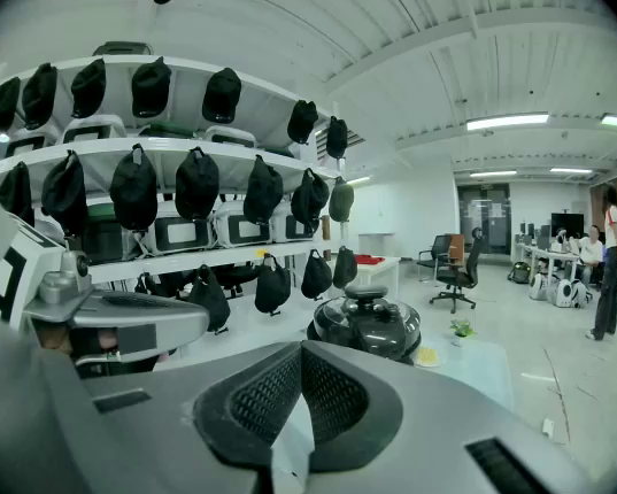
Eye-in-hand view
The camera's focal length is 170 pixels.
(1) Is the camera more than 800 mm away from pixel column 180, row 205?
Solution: No
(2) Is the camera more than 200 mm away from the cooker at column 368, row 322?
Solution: Yes
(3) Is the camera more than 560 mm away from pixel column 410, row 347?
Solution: No
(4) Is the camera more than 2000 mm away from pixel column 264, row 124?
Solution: No
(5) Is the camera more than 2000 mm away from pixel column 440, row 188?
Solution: Yes
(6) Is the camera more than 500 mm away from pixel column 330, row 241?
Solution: Yes
